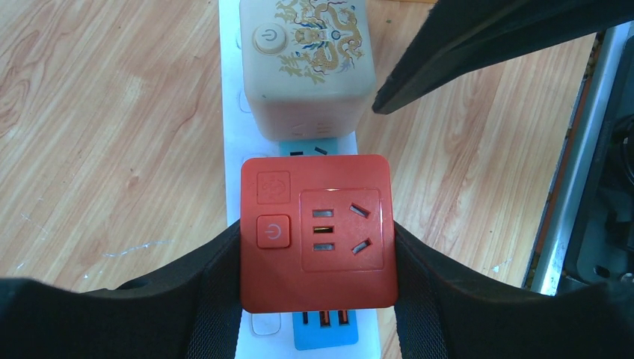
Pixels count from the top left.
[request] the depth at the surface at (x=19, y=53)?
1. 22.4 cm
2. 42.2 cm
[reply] 1
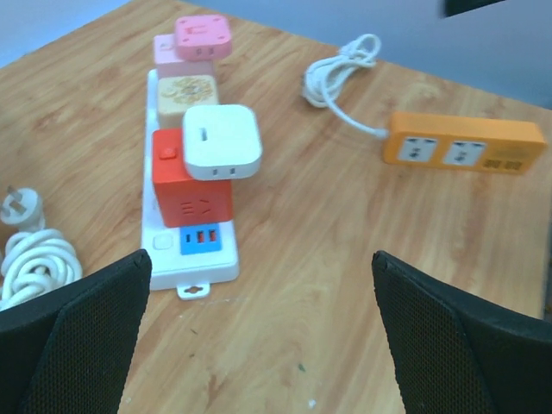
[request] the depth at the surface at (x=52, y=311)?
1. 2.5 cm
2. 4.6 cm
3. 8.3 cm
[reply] 3
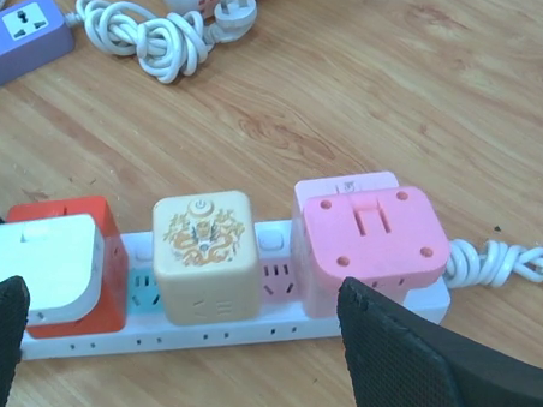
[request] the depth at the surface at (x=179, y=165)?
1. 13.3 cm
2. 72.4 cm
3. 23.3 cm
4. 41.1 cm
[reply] 4
